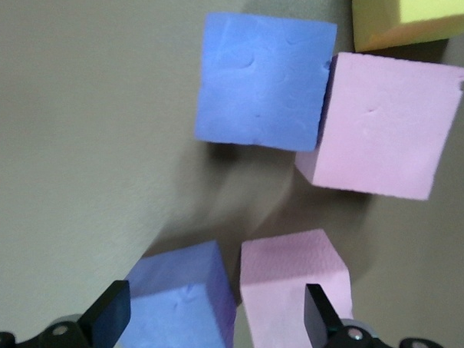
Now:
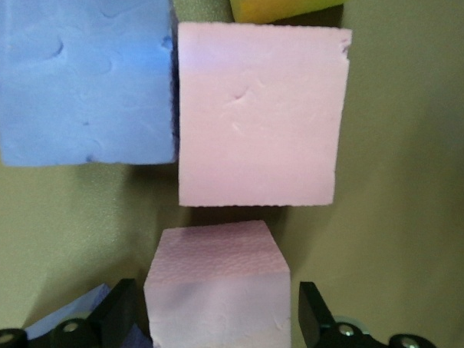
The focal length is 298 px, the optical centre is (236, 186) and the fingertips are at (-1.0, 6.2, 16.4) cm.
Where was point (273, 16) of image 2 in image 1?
[389, 45]
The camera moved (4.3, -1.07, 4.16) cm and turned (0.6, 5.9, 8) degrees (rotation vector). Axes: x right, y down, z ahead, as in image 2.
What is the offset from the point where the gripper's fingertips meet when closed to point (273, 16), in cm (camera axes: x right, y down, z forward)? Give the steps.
In image 1: (389, 45)
Lens distortion: small
Corrected for the turn = (389, 45) rotated by (-0.6, -5.9, -8) degrees = (332, 38)
Parallax in x = 332 − 273 = 59 px
Pixels from centre = 332 − 236 = 96 px
Depth = (focal length × move right − pixels from centre × move ahead) ÷ parallax = (298 × 4.3 − 96 × 4.16) ÷ 59 = (1281.4 − 399.36) ÷ 59 = 882.04 ÷ 59 = 14.9 cm
Right of the camera = (x − centre x) × depth ÷ focal length = (273 − 236) × 14.9 ÷ 298 = 1.9 cm
Down from the camera = (y − centre y) × depth ÷ focal length = (16 − 186) × 14.9 ÷ 298 = -8.5 cm
From the fingertips = (right, down, depth) − fingertips = (1.9, -8.5, 14.9) − (-1.0, 6.2, 16.4) = (2.9, -14.7, -1.5) cm
Is that point where the fingertips would close? no
